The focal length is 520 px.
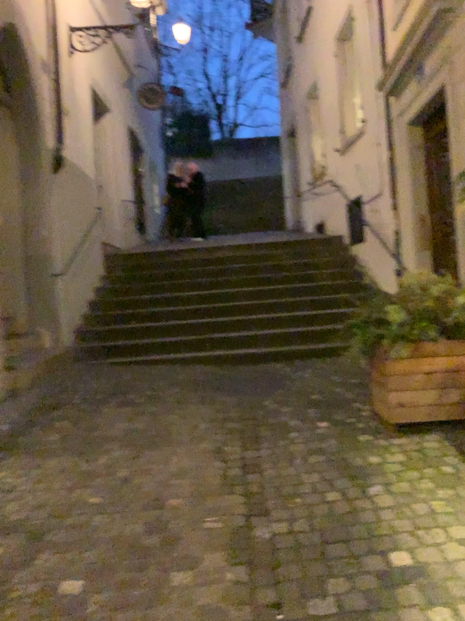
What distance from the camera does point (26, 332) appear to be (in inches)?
180

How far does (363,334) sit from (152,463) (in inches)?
59.9

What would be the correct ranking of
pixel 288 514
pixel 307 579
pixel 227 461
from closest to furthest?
pixel 307 579 < pixel 288 514 < pixel 227 461

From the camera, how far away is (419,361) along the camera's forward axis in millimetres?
3047

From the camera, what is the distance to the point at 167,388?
15.1 feet

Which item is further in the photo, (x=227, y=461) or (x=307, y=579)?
(x=227, y=461)

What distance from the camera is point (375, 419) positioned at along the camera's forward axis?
3387 mm

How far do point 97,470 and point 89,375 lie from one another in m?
1.97

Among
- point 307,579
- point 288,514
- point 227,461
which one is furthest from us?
point 227,461

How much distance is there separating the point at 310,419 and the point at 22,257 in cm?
283

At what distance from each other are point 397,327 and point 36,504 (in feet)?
7.43

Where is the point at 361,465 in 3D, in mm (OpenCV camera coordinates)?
(699, 874, 2801)

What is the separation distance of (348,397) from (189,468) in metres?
1.52

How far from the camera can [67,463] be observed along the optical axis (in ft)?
10.4

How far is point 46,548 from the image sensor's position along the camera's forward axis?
7.53 feet

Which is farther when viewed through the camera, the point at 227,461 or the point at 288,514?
the point at 227,461

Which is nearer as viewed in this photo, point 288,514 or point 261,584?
point 261,584

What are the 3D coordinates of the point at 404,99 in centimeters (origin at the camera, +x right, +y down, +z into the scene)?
(153, -181, 460)

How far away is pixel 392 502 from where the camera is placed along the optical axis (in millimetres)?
2402

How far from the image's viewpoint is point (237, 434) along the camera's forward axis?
137 inches

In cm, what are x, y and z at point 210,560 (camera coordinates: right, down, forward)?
(-9, 106, 215)

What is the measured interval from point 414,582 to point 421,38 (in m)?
3.86

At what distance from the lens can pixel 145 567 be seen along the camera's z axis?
6.93ft
